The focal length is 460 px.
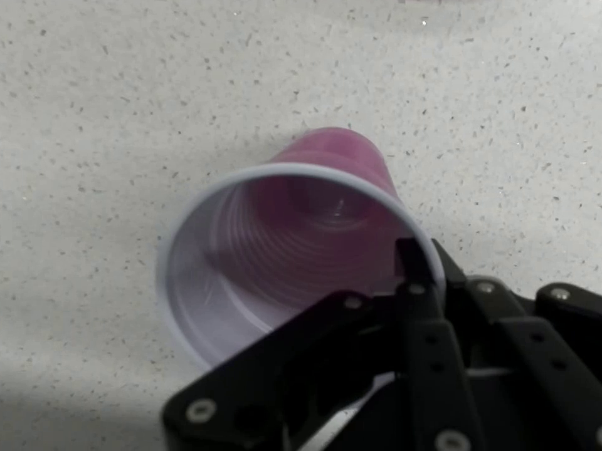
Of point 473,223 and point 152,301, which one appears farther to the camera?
point 152,301

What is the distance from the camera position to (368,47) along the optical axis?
0.227 m

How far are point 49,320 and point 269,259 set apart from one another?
0.555 ft

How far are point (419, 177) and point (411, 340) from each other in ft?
0.559

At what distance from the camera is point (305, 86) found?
9.30 inches

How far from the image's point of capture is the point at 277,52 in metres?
0.231

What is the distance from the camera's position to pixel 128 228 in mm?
271

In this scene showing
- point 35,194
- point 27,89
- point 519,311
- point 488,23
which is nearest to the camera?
point 519,311

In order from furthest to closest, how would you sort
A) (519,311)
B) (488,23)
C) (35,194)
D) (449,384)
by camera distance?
(35,194), (488,23), (519,311), (449,384)

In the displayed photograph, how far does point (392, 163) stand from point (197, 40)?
11.8 cm

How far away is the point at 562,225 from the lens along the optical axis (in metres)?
0.255

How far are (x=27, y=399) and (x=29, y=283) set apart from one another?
0.289ft

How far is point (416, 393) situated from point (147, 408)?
284 millimetres

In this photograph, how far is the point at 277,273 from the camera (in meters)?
0.209

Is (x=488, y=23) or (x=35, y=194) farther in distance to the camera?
(x=35, y=194)

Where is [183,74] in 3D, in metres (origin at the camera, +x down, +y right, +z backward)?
(-0.077, -0.059, -0.238)

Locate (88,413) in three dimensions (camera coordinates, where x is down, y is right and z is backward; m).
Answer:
(0.126, -0.141, -0.321)

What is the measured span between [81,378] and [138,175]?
0.482 feet

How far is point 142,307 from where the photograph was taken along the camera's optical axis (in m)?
0.289

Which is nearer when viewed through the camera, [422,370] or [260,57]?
[422,370]

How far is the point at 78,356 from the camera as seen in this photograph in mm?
305

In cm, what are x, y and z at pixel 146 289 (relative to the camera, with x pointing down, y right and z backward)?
(3.8, -9.2, -28.5)

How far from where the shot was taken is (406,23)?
0.222 meters
